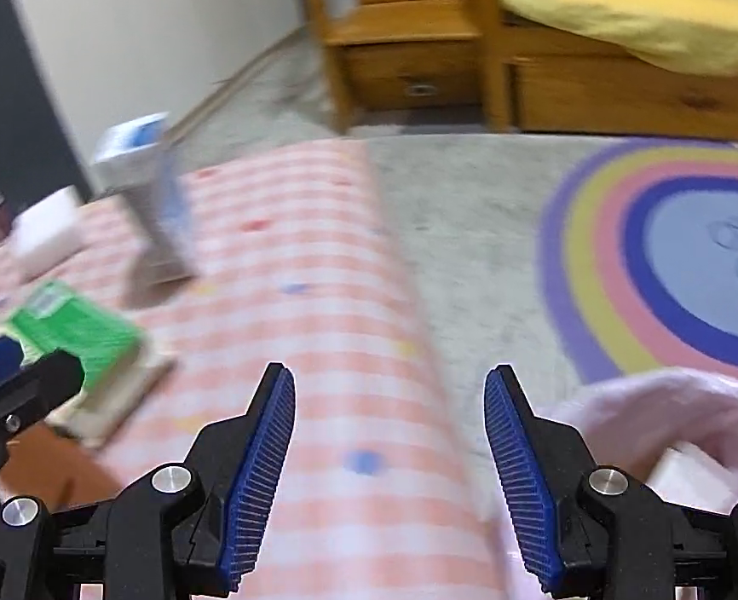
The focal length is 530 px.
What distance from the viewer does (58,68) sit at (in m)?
1.13

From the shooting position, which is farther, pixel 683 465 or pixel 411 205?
pixel 411 205

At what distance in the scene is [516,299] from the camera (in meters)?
0.86

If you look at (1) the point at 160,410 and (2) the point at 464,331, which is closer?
(1) the point at 160,410

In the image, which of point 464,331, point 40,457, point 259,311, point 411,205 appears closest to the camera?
point 40,457

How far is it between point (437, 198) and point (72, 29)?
1.09 metres

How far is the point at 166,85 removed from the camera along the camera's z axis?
5.080 feet

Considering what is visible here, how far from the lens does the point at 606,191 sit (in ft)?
3.36

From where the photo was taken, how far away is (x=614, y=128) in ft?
3.81

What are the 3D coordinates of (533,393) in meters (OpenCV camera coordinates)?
(0.236, 0.138, 0.727)

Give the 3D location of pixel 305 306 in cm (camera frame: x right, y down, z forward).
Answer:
(-3.9, 0.4, 32.2)

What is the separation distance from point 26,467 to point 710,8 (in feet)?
4.60

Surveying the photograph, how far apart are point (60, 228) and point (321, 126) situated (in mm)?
1210

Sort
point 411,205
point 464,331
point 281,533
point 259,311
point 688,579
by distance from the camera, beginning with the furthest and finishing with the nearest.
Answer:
point 411,205, point 464,331, point 259,311, point 281,533, point 688,579

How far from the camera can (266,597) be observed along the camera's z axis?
7.59 inches

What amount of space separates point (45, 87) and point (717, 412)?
1496mm

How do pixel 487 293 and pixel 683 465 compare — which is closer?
pixel 683 465

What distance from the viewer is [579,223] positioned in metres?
0.97

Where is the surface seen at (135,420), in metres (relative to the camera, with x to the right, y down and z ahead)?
(-0.133, 0.071, 0.276)

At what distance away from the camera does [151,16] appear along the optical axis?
140.4 cm

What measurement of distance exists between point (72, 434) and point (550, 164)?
1126mm

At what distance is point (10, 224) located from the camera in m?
0.49

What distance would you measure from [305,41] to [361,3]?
2.981ft
